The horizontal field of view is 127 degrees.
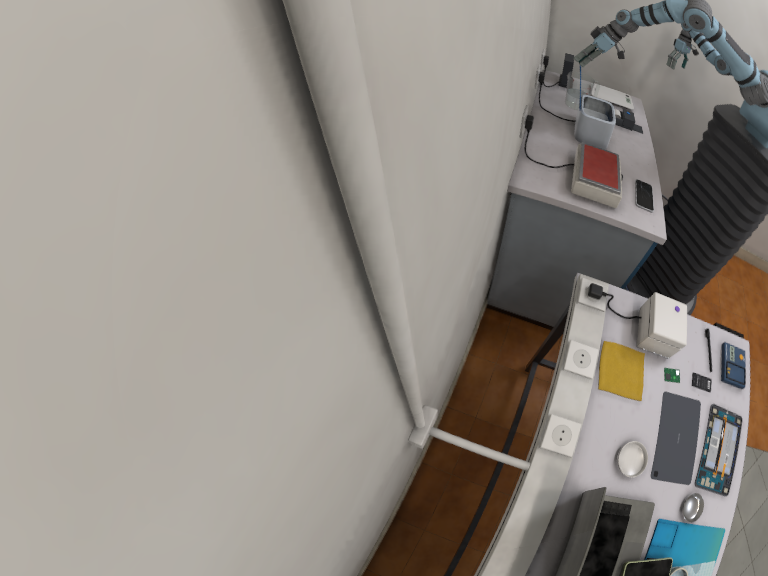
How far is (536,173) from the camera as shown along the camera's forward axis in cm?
100.7

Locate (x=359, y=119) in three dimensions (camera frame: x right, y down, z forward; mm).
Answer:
(-9, -59, 112)

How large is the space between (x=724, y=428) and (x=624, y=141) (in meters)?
1.095

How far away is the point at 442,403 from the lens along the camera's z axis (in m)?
1.355

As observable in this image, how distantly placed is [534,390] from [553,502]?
0.932 meters

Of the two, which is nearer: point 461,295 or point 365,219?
point 365,219

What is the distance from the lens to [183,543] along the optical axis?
4.41 inches

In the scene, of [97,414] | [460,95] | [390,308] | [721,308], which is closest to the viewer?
[97,414]

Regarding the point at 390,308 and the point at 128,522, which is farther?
the point at 390,308

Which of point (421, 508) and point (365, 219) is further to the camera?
point (421, 508)

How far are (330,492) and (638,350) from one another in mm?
884

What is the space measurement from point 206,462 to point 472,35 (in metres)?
0.373

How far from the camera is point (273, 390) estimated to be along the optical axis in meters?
0.157

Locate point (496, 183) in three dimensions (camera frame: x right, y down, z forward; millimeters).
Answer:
(246, -228, 706)

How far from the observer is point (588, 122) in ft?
3.235

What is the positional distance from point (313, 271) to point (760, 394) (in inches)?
102.19

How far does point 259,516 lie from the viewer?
17.7cm

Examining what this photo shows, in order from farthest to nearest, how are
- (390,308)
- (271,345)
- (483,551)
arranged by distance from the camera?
(483,551) > (390,308) > (271,345)

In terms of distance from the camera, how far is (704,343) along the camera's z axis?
72.2cm

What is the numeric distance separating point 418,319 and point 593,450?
25.20 inches

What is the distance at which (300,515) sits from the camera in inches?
9.63

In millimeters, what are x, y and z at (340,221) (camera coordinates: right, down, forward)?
(-21, -33, 166)

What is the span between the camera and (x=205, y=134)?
8.1 cm
